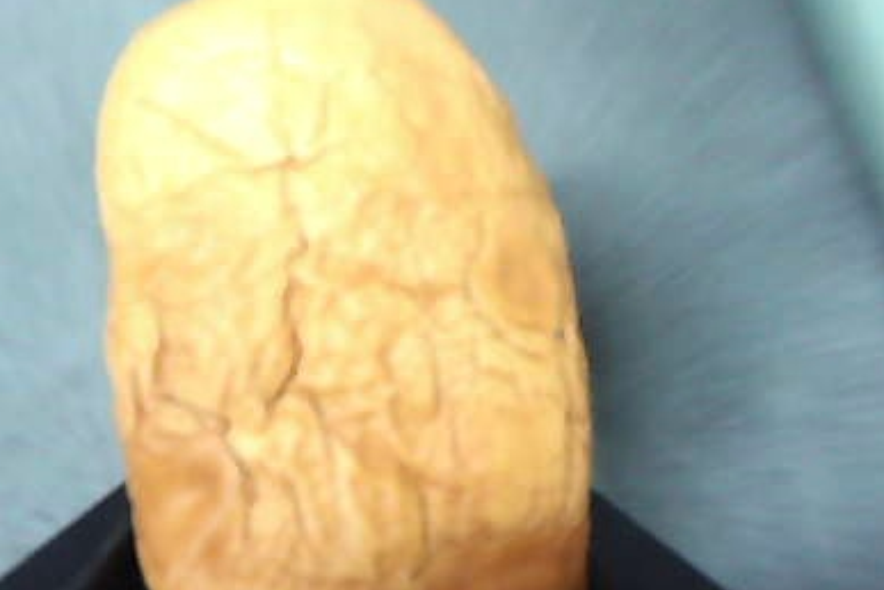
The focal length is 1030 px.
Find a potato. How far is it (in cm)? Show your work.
Position in the image: (350, 357)
Edge pixels: (117, 424), (582, 349)
Size in pixels = √((582 - 117)² + (424 - 349)²) = 471 px
Real size ≈ 4.8 cm
Depth = focal length × real size / size in pixels = 1030 × 4.8 / 471 = 10.5 cm
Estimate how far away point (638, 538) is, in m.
0.10
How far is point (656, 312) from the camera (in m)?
0.18
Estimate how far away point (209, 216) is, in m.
0.10
